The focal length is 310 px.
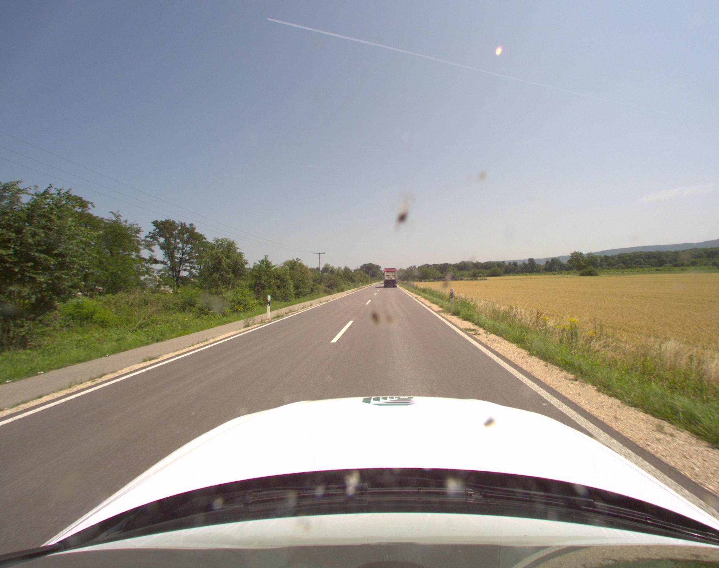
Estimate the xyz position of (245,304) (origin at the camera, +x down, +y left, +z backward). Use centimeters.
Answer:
(124, 697, -2010)

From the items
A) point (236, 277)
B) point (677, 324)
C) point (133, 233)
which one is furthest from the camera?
point (133, 233)

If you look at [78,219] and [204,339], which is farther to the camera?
[78,219]

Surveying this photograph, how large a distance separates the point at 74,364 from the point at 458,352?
32.2 ft

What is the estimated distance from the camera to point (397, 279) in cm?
5691

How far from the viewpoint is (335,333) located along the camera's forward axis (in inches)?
362

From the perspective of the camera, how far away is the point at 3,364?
820 cm

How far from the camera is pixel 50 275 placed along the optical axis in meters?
13.1

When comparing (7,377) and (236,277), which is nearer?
(7,377)

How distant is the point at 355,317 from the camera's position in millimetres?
12885

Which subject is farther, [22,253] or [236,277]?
[236,277]

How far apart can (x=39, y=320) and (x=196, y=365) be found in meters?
11.6

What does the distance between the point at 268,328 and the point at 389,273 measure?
46.8m

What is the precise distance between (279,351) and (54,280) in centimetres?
1297

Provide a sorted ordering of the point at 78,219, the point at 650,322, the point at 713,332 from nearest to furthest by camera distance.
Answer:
the point at 713,332
the point at 650,322
the point at 78,219

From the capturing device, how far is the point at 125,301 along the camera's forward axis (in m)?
29.1

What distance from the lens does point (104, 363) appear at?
841 centimetres

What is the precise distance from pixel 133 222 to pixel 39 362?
45499 millimetres

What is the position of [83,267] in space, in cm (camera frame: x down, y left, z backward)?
(-71, 1170, -1434)

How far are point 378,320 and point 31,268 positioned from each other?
42.9 feet

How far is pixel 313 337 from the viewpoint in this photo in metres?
8.89

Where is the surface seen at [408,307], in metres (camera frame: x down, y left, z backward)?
(1.25, -2.72, -16.92)

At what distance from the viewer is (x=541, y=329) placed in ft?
27.7
